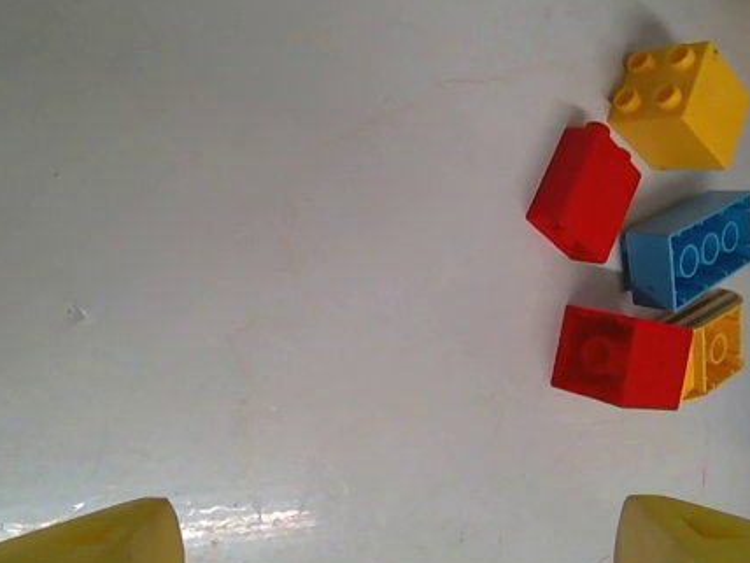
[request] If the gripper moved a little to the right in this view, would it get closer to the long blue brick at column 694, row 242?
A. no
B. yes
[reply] B. yes
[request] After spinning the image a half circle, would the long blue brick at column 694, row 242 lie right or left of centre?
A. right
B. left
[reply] B. left
